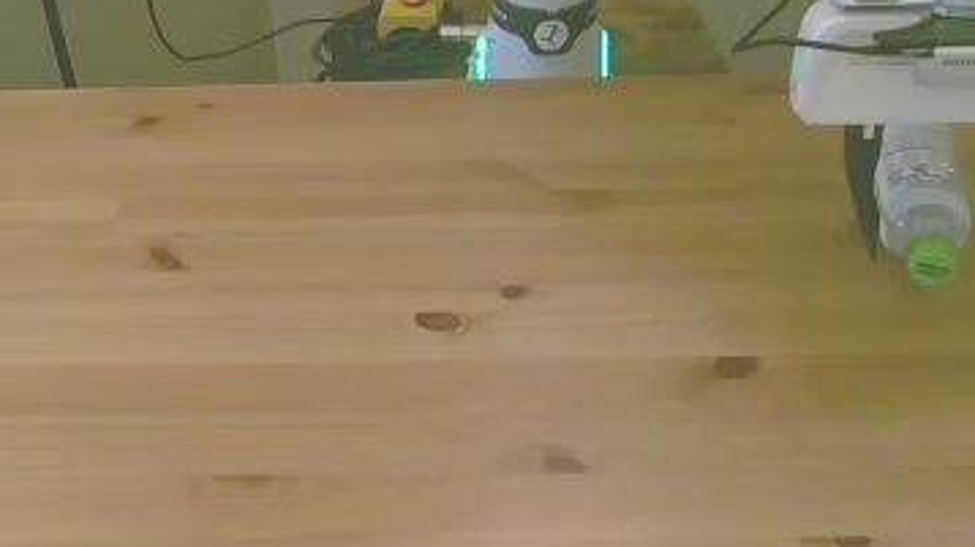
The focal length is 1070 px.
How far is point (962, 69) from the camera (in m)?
0.630
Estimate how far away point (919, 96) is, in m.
0.641
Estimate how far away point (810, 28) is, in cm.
63.7
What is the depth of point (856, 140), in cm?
66.6
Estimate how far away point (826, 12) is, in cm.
63.1
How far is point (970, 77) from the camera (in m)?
0.630
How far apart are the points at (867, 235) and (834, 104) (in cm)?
9.6
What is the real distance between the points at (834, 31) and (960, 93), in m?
0.085
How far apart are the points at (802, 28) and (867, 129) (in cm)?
7.6
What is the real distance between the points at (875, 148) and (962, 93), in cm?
5.8
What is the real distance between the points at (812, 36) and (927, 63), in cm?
6.9
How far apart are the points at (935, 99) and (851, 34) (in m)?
0.065
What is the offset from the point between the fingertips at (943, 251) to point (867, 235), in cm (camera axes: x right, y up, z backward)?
-5.2, 1.1, 0.4
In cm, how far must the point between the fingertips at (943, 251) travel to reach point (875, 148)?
9.2
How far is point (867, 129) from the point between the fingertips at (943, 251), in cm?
10.5
